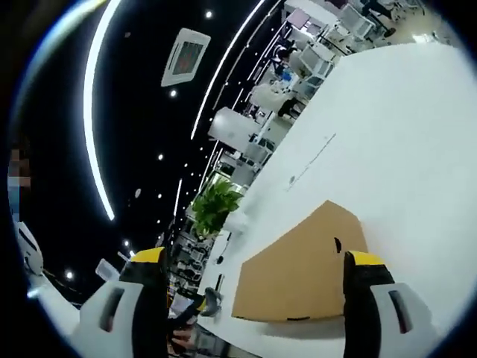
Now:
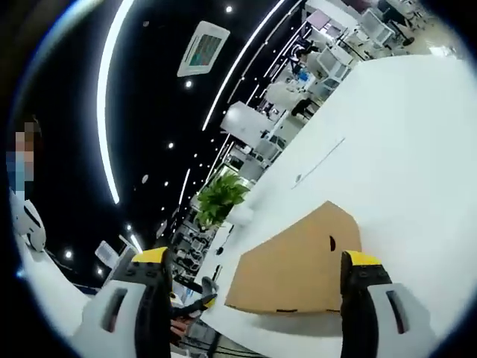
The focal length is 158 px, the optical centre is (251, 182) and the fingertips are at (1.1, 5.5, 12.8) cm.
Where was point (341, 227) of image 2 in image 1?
[344, 226]
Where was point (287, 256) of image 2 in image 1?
[290, 262]
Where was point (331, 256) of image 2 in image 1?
[335, 258]
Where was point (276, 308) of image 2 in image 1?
[287, 316]
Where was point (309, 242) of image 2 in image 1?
[312, 246]
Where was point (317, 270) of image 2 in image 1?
[321, 273]
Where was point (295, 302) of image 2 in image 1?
[301, 307]
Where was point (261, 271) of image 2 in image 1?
[265, 279]
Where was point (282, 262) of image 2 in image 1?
[286, 268]
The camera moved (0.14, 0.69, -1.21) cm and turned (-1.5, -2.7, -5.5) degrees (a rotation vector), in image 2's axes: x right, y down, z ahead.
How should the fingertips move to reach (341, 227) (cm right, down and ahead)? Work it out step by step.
In image 1: (344, 226)
Lens distortion: too large to triangulate
Depth by eye ≈ 18.0 cm
Right of the camera ≈ 12.1 cm
Down from the camera ≈ 6.0 cm
From the fingertips = (right, down, depth) − fingertips = (12.1, 6.0, 18.0) − (1.1, 5.5, 12.8) = (11.0, 0.5, 5.2) cm
If I closed now, would that point be between the fingertips? no
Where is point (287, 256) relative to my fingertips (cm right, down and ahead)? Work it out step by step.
In image 1: (290, 262)
Lens distortion: too large to triangulate
Depth by eye ≈ 21.9 cm
Right of the camera ≈ 5.6 cm
Down from the camera ≈ 11.5 cm
From the fingertips = (right, down, depth) − fingertips = (5.6, 11.5, 21.9) − (1.1, 5.5, 12.8) = (4.5, 6.0, 9.1) cm
If I closed now, would that point be between the fingertips? no
